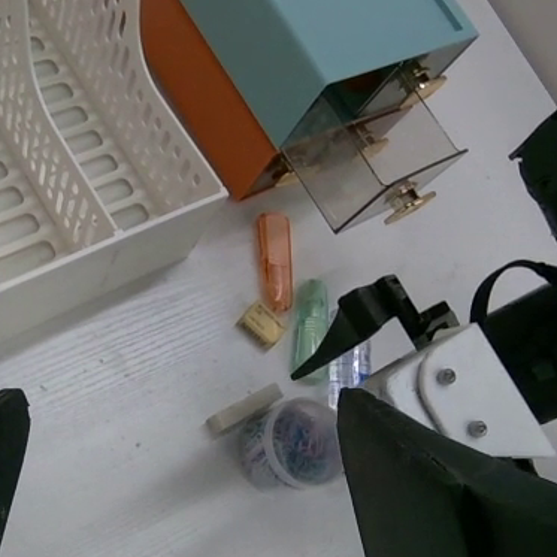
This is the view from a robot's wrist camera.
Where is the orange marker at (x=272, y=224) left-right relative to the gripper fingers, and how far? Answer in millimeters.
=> 65 mm right
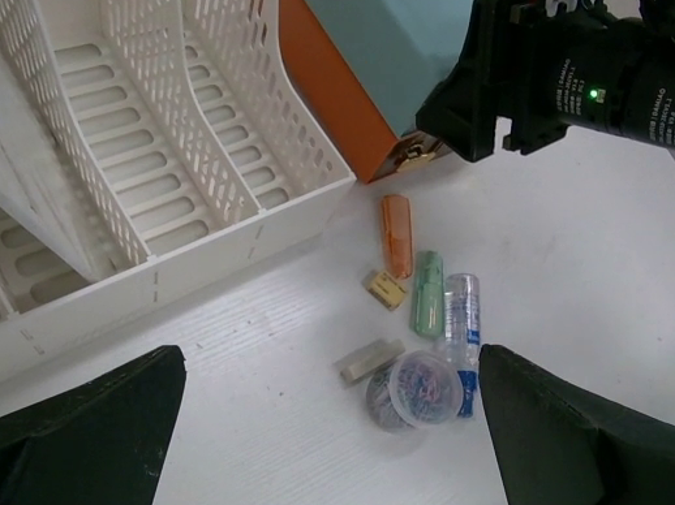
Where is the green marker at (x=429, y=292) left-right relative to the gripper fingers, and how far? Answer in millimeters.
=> 81 mm right
